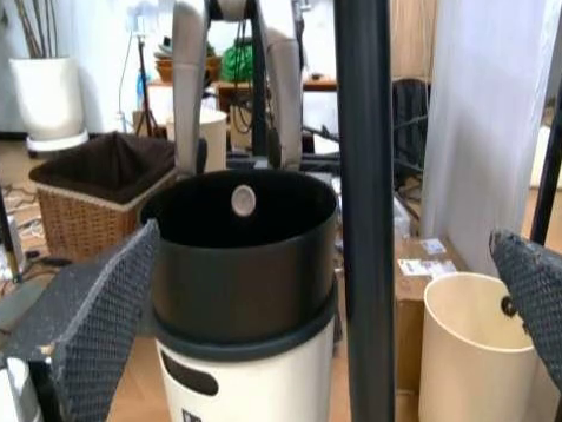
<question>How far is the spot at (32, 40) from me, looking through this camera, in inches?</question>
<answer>about 100.4 inches</answer>
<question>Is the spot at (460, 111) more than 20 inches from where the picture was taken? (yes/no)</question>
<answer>yes</answer>
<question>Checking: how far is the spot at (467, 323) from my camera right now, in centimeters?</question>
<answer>about 83.0 centimeters</answer>
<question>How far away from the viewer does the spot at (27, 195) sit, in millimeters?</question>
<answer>about 2060 millimeters</answer>
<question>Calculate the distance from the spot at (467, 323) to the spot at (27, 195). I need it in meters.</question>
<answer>about 2.181 meters</answer>
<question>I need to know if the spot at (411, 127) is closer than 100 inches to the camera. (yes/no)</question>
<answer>yes</answer>
